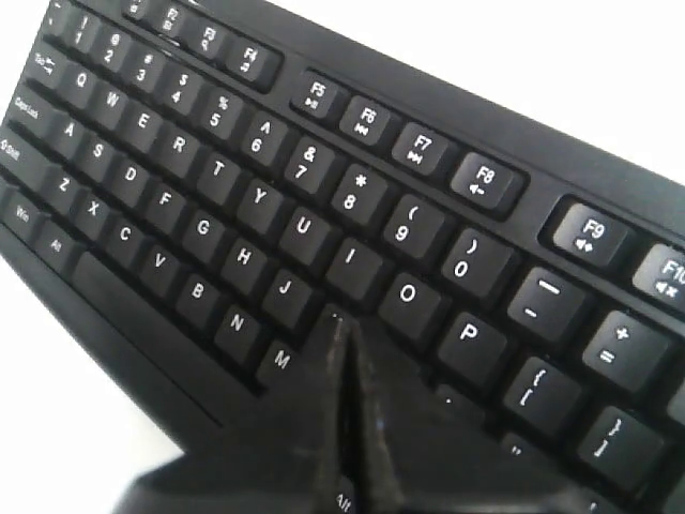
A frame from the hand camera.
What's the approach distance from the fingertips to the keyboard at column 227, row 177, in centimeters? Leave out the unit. 6.8
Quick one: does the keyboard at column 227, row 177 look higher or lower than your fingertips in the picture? higher
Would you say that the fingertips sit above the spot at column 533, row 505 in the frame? yes
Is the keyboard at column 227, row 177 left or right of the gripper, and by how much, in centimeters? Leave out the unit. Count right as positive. -3.8
